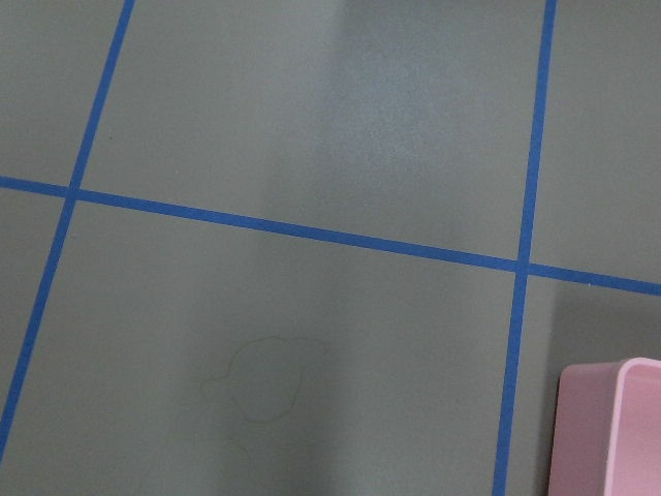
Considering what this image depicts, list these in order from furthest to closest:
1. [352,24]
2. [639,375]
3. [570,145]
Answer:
[352,24], [570,145], [639,375]

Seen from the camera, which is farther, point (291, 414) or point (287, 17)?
point (287, 17)

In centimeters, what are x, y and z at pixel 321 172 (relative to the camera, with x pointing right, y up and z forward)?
(-0.9, 6.7, 42.8)

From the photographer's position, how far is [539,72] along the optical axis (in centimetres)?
43.9

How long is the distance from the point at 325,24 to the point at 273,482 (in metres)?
0.409

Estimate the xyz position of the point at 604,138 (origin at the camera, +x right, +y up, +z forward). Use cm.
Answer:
(24.4, 9.6, 42.6)

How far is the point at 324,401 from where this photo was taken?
0.392m

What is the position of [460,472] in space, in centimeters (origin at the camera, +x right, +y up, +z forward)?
(10.2, -18.0, 37.9)

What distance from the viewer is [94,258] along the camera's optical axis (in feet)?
1.377

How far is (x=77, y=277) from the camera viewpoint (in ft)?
1.368

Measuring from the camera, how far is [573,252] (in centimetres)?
40.8

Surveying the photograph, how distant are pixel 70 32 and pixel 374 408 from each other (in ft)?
1.479

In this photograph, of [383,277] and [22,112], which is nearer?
[383,277]

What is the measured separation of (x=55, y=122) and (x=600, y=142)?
49.9cm

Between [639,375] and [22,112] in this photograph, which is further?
[22,112]

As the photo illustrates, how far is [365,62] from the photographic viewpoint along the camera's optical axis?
1.463 feet

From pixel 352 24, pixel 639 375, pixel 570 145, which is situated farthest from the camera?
pixel 352 24

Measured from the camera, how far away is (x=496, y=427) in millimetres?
384

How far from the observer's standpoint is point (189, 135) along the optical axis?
17.25 inches

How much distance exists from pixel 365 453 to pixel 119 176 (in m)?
0.321

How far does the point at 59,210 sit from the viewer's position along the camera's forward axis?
0.429 m

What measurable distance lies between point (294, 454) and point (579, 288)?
27.4 cm

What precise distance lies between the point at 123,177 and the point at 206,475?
0.876ft
